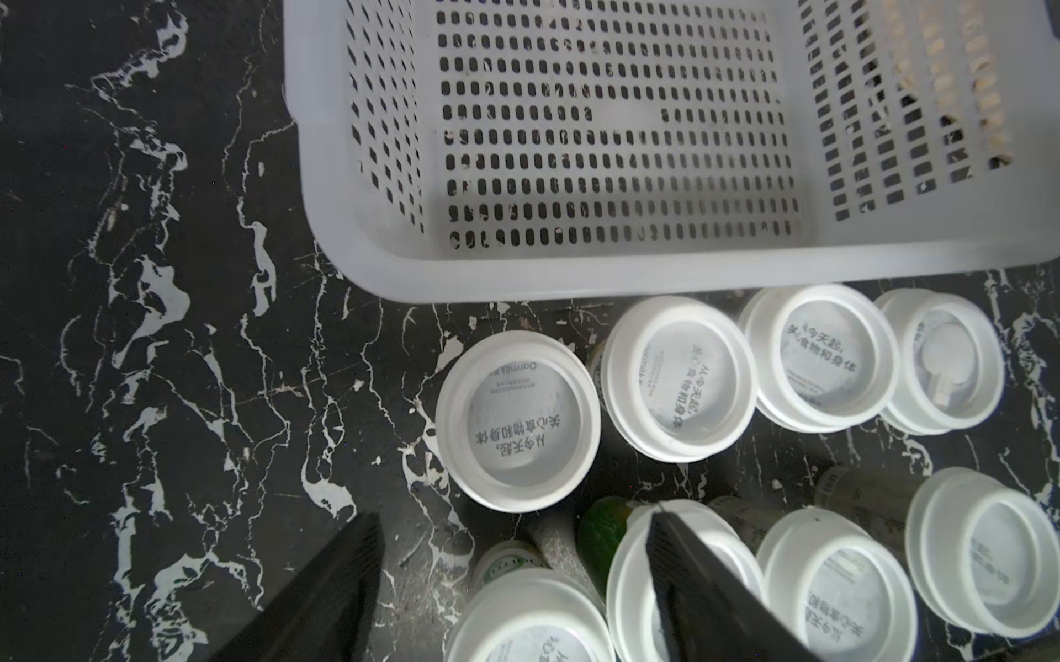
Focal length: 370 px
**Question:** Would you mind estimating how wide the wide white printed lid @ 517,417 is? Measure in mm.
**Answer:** ~69 millimetres

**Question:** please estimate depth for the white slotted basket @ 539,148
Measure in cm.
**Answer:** ~24.0 centimetres

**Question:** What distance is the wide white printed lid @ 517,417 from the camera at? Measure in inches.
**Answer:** ~6.4 inches

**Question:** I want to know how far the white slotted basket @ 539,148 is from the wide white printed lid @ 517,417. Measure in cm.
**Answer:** ~16.5 centimetres

